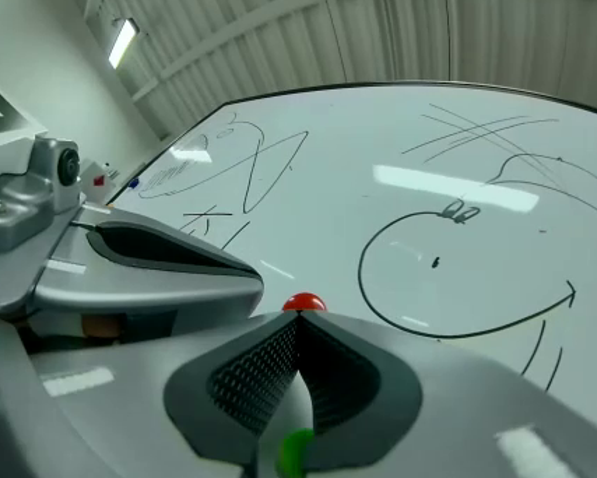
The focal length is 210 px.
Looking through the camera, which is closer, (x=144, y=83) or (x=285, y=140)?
(x=285, y=140)

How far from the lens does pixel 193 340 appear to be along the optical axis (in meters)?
0.07

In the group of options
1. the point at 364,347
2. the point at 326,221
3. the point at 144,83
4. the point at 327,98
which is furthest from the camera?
the point at 144,83

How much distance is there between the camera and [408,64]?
0.97m

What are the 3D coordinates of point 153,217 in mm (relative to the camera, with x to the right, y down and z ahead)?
(-220, -27, 284)

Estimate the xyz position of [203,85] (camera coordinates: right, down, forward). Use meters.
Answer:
(-1.127, -1.733, 1.948)

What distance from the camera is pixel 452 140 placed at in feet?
0.60

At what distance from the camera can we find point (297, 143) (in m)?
0.27

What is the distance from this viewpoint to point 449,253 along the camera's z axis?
5.07 inches

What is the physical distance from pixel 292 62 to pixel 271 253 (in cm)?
181.6

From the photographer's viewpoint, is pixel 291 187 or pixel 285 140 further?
pixel 285 140

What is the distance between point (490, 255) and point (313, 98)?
15.22 inches

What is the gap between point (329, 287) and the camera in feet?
0.48

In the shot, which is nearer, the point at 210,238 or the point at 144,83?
the point at 210,238

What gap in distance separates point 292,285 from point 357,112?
0.27 m

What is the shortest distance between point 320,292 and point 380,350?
0.08m

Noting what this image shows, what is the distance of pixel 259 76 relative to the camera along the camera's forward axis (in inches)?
61.88

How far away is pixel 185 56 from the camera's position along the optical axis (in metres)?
1.63

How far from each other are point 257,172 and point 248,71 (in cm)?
201.3

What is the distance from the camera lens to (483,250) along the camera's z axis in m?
0.12

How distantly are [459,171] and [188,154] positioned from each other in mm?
456

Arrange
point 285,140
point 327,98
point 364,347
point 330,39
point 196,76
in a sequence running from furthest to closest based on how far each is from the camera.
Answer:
point 196,76 > point 330,39 > point 327,98 > point 285,140 > point 364,347

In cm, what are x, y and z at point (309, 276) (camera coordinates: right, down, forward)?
(0.8, 2.8, 15.7)
